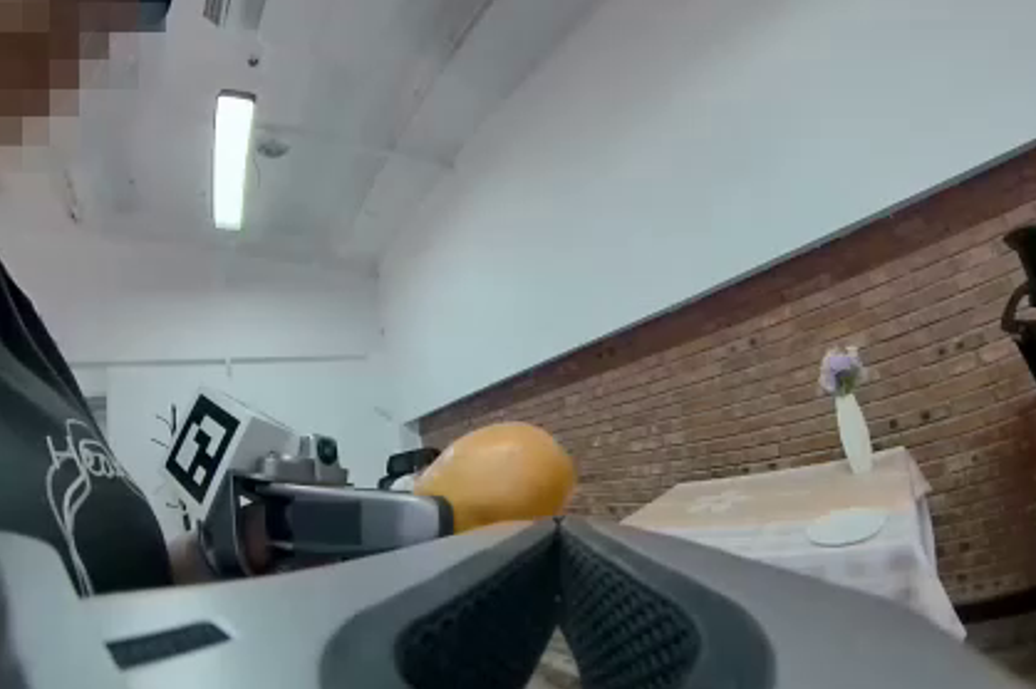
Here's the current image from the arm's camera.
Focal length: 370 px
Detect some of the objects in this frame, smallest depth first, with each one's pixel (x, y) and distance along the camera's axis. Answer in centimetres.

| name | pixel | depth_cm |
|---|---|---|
| white plate | [836, 529] | 57.6 |
| white vase | [851, 422] | 83.3 |
| purple flower | [841, 370] | 83.4 |
| fluorescent ceiling light | [234, 110] | 144.3 |

